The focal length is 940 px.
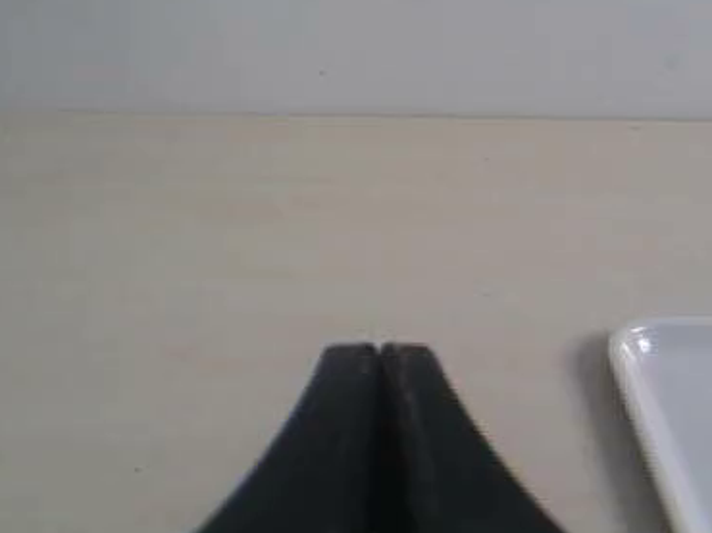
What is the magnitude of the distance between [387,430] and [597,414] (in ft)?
1.10

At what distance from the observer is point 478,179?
0.59 m

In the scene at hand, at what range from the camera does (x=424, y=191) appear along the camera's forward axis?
1.910 ft

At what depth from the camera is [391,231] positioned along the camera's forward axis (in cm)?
54.1

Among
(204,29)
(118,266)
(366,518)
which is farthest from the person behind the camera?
(204,29)

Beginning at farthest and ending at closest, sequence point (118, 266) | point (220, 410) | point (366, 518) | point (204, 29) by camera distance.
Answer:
1. point (204, 29)
2. point (118, 266)
3. point (220, 410)
4. point (366, 518)

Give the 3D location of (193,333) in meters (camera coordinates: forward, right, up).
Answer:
(0.463, -0.078, -0.032)

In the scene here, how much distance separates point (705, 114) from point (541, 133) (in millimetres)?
121

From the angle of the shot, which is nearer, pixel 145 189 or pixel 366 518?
pixel 366 518

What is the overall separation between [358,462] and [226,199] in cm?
49.2

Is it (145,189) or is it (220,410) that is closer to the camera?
(220,410)

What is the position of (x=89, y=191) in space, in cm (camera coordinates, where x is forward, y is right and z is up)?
(58.2, -16.3, 4.6)

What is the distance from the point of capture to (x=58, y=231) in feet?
1.77

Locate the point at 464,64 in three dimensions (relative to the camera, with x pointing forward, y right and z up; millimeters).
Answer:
(644, 75, 140)

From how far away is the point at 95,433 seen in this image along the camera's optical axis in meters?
0.41

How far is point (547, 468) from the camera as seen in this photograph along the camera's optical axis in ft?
1.28

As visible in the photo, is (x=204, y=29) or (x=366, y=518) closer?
(x=366, y=518)

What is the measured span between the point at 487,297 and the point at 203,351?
0.476 ft

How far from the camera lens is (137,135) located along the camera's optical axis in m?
0.65

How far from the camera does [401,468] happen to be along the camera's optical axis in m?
0.09

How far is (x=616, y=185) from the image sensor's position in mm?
587

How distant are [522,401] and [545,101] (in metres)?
0.30

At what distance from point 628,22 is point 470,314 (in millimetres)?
270
